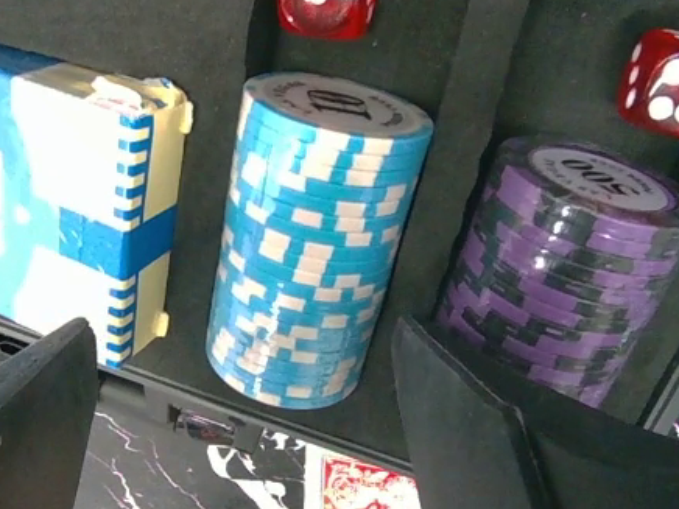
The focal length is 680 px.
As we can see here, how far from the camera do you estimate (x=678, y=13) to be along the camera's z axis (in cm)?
14.0

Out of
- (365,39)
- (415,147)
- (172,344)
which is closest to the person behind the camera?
(415,147)

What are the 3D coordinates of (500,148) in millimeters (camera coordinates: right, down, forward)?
(32, -21, 140)

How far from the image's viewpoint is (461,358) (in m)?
0.115

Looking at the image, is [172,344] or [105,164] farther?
[172,344]

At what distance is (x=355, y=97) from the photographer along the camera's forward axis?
147 millimetres

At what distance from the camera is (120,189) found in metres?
0.138

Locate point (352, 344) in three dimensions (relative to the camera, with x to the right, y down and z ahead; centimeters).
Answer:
(0.2, 2.0, 15.2)

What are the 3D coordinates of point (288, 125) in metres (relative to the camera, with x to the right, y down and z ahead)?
(-0.010, -0.024, 0.126)

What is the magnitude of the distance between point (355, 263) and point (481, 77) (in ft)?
0.142

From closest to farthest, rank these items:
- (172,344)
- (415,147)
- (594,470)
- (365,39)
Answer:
(594,470) < (415,147) < (365,39) < (172,344)

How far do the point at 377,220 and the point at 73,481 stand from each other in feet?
0.256

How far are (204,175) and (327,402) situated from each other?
0.196 feet

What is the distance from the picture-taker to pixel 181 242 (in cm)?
16.1

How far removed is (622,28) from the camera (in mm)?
144

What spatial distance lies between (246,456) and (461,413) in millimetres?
173

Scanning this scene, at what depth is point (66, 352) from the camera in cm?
12.0

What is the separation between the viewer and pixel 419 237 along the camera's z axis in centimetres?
14.8

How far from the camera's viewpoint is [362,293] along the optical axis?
14.5cm

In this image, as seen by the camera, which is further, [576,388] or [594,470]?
[576,388]

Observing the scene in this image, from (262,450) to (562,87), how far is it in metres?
0.171

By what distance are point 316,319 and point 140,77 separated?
6.6cm
